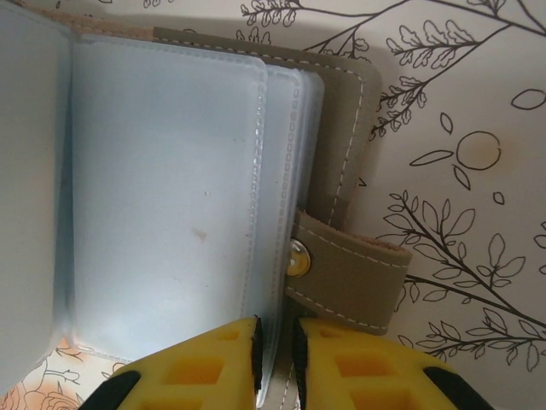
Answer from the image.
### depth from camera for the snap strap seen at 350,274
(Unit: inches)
3.1in

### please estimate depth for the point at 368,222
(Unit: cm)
8.4cm

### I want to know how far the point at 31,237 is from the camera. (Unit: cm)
10.3cm

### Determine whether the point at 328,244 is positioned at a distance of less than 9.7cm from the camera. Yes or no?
Yes

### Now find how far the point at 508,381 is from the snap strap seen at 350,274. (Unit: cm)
4.9cm

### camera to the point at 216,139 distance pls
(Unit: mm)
80mm

